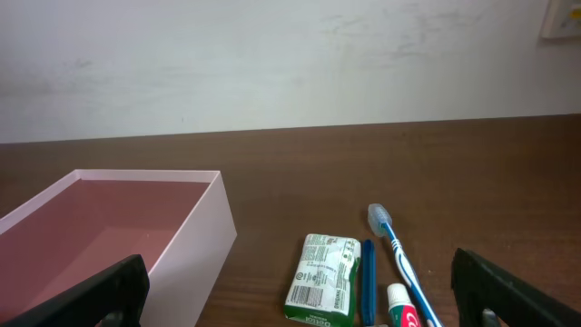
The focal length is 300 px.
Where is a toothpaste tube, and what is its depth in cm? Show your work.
Position in the image: (402, 309)
Edge pixels: (388, 311), (411, 303)
Size in pixels = √((411 - 388)² + (311 - 303)²) = 24 px
Physical size ≈ 1.9 cm
Distance from the camera = focal length × physical size / size in pixels = 300 × 1.9 / 24 = 23.8 cm
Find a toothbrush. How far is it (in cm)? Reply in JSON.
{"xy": [378, 217], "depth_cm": 32.8}
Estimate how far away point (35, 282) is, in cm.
30.8
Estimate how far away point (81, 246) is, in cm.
35.9
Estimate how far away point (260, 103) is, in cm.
61.5
